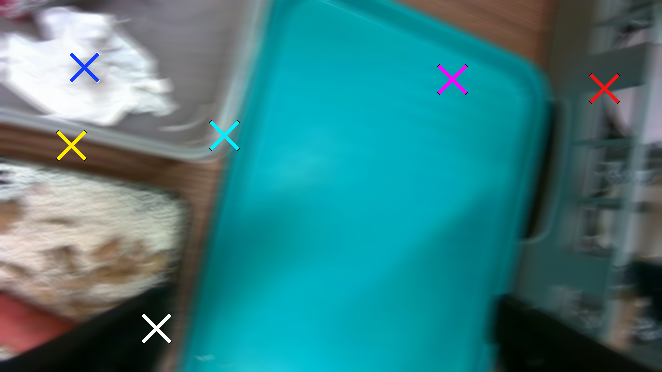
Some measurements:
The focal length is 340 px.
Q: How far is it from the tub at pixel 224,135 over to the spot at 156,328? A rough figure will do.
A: 115mm.
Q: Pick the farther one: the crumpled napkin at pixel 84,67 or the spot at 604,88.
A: The spot at 604,88.
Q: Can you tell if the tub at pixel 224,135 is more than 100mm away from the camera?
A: Yes.
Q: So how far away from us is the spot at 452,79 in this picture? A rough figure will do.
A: 336mm.
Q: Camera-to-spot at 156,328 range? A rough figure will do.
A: 87mm.
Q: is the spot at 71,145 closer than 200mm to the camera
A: No.
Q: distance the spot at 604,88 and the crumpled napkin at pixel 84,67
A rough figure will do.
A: 425mm.
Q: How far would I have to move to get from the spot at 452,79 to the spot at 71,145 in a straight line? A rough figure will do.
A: 336mm.
